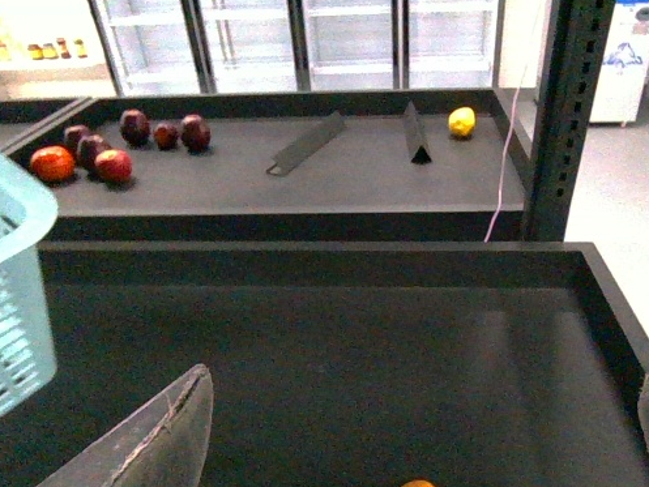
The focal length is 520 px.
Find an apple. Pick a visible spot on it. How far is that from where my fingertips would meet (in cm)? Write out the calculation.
Where the fingertips would meet: pixel (423, 387), depth ≈ 10.0 cm
Apple: pixel (135, 127), depth ≈ 136.6 cm
Ahead = object depth - fingertip depth = 136.6 - 10.0 = 126.6 cm
Right of the fingertips ≈ -66.3 cm
Down from the fingertips ≈ -40.3 cm
Distance = sqrt(ahead^2 + right^2 + down^2) = sqrt(126.6^2 + (-66.3)^2 + (-40.3)^2) = 148.5 cm
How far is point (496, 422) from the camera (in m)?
0.601
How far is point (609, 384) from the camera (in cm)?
64.8
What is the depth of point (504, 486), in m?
0.527
